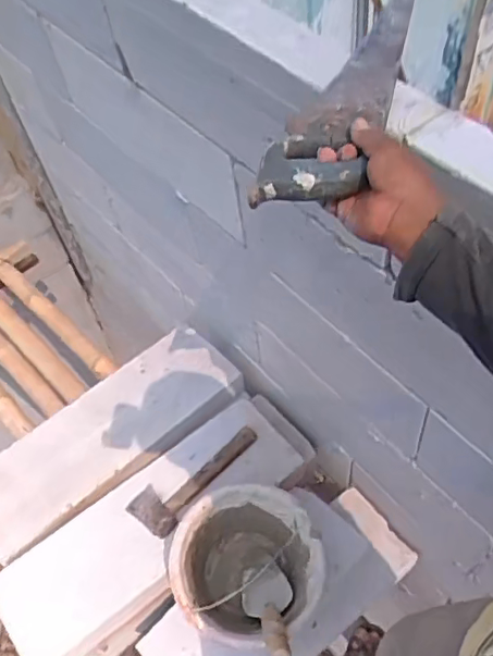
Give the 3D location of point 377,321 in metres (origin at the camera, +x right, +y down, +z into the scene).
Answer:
(0.184, -0.009, 0.873)

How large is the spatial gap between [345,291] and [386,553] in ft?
2.211

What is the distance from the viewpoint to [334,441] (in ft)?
4.405

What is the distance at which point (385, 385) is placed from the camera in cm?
98.4

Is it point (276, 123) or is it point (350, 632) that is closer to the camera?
point (276, 123)

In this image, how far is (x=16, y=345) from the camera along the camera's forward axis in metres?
1.866

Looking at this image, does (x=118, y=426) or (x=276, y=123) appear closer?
(x=276, y=123)

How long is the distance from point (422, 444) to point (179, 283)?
852 millimetres

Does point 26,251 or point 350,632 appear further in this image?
point 26,251

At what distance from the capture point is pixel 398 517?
1.282m

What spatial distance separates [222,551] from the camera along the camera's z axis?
4.114 ft

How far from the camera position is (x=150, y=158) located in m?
1.286

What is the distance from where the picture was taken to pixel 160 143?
1199mm

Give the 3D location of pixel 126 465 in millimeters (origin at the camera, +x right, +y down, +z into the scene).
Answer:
(-252, 289, 1326)

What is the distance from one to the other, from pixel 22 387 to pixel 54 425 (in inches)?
19.78

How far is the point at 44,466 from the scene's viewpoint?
4.231ft

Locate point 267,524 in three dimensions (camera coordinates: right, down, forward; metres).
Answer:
(0.042, 0.394, 1.243)

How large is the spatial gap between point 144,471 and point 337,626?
0.504 meters

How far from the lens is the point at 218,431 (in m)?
1.341

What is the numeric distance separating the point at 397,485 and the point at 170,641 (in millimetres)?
519

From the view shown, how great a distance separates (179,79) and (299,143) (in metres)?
0.471

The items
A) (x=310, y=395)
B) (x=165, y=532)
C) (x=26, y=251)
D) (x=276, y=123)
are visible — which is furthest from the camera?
(x=26, y=251)

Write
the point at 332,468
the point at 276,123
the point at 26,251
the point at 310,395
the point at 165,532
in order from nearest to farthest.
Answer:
the point at 276,123
the point at 165,532
the point at 310,395
the point at 332,468
the point at 26,251
